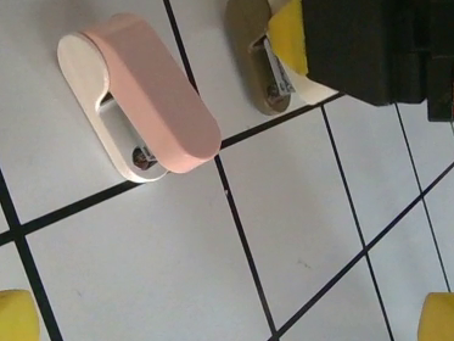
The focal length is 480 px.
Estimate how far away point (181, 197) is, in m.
0.215
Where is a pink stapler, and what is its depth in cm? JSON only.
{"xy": [155, 127], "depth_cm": 16.8}
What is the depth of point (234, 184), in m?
0.239
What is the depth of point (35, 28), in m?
0.180
